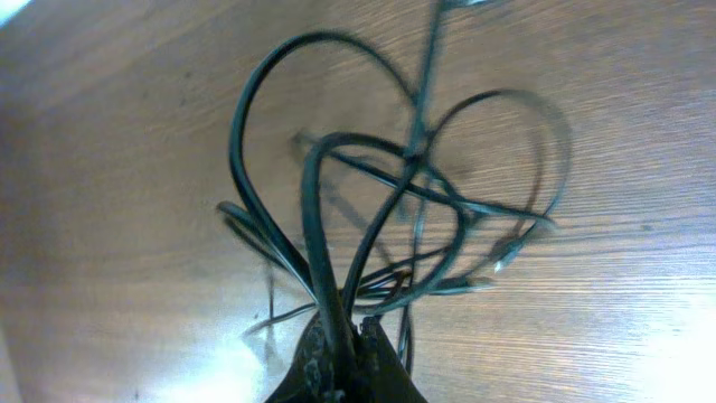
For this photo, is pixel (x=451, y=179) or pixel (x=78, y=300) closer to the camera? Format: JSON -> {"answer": "pixel (x=451, y=179)"}
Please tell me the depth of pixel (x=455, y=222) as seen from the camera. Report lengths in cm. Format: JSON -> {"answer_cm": 29}
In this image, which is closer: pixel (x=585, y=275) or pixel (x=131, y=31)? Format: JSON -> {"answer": "pixel (x=585, y=275)"}
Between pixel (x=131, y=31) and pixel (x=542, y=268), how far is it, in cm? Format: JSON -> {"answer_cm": 51}
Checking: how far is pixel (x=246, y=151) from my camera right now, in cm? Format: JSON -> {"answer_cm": 38}
